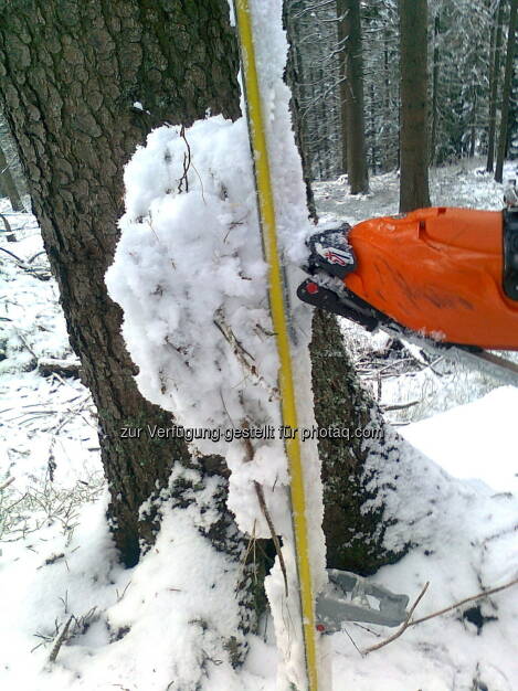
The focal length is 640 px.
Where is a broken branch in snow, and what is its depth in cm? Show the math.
Position in the image: (272, 532)
Endpoints: (256, 480), (287, 595)
Size in pixels = √((287 − 256)² + (595 − 480)²) = 119 px
Physical size ≈ 11.2 cm
Depth = focal length × physical size ÷ size in pixels = 640 × 11.2 ÷ 119 = 60.2 cm
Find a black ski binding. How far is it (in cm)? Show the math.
Position in the image: (331, 253)
Endpoints: (329, 275), (333, 229)
Size in pixels = √((333 − 329)² + (275 − 229)²) = 46 px
Physical size ≈ 3.9 cm
Depth = focal length × physical size ÷ size in pixels = 640 × 3.9 ÷ 46 = 54.3 cm
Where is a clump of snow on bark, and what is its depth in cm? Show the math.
Position in the image: (203, 301)
Endpoints: (170, 129), (246, 530)
Size in pixels = √((246 − 170)² + (530 − 129)²) = 408 px
Physical size ≈ 36.3 cm
Depth = focal length × physical size ÷ size in pixels = 640 × 36.3 ÷ 408 = 56.9 cm
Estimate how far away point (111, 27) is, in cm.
65.5
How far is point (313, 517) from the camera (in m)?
0.619
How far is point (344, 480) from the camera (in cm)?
89.6
